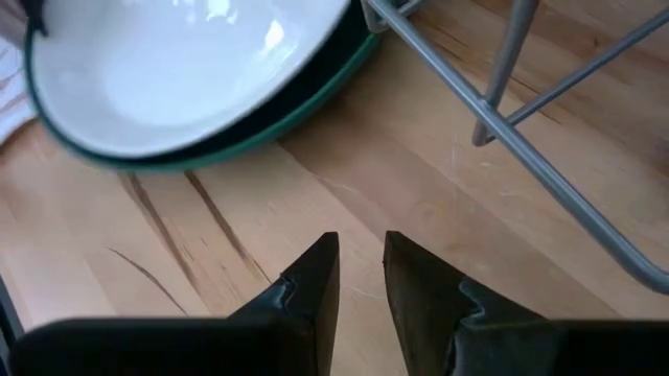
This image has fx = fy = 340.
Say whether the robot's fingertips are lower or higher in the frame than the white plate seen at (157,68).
lower

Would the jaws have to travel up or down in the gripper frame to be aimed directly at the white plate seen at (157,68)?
up

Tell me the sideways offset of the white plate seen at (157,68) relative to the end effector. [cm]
left by 13.1 centimetres

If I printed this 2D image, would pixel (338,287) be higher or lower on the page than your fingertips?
lower

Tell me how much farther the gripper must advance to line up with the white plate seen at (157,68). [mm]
around 147 millimetres

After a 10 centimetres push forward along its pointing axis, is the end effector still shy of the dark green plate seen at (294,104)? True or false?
false

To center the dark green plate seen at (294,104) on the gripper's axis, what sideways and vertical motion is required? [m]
left by 0.030 metres, up by 0.035 metres

